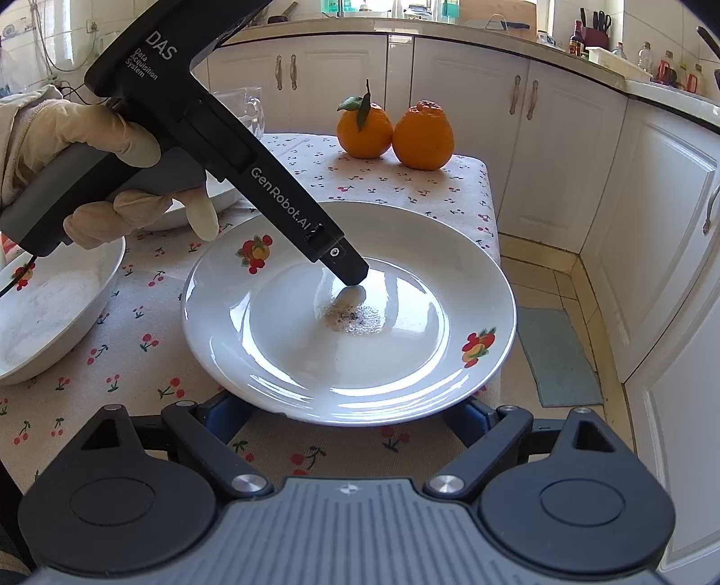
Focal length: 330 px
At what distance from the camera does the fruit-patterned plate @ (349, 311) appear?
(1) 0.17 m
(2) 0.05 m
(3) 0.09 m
1
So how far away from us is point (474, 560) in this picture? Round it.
0.04 m
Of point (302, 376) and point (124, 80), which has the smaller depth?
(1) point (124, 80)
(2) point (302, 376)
1
